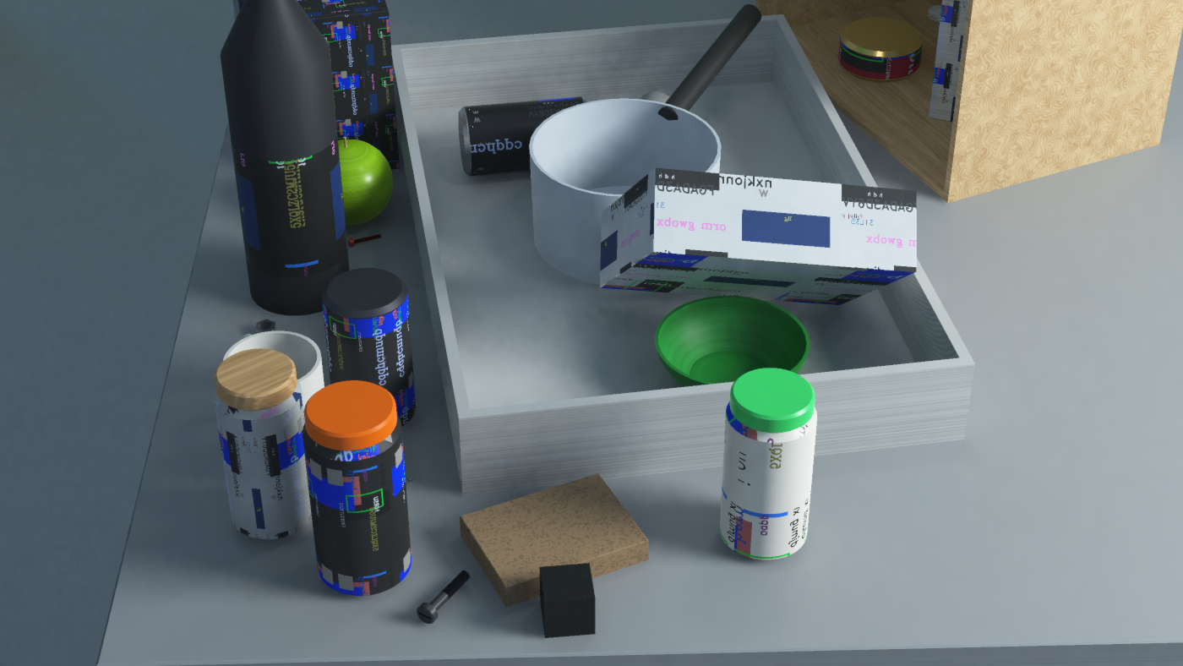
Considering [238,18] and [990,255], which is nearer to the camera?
[238,18]

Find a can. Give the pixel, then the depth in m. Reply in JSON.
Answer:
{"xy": [371, 333], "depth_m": 1.479}

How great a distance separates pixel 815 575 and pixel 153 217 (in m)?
2.120

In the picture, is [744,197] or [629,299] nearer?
[744,197]

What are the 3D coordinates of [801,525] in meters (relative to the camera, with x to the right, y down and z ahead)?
(0.153, 0.140, 1.412)

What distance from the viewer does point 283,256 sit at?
5.376ft

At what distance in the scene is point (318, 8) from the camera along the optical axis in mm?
1775

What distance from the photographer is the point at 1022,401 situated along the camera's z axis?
1.577 m

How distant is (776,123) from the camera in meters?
1.936

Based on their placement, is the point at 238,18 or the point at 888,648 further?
the point at 238,18

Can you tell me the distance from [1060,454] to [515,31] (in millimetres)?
848

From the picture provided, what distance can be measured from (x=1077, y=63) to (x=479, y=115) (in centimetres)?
55.8

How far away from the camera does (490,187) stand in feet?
6.034

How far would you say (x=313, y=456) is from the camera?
1.323 metres

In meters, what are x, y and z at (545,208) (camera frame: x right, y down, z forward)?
(-0.040, -0.109, 1.700)

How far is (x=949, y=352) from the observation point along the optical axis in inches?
59.97

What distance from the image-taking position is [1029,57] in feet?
5.794

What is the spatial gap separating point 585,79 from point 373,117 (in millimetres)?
247
